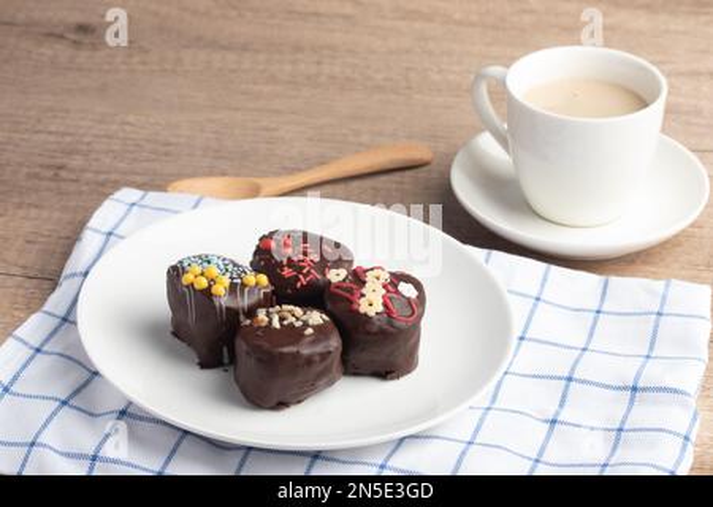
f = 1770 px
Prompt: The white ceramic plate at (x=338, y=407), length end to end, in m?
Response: 0.202 meters

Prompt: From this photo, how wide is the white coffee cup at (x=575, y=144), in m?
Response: 0.092 meters

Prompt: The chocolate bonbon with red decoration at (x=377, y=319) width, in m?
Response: 0.053 meters

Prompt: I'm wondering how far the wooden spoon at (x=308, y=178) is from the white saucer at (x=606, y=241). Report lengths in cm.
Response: 17.5 centimeters

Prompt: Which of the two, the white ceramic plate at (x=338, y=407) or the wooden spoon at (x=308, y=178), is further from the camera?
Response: The wooden spoon

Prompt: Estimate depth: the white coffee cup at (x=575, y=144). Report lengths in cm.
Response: 90.0 centimeters

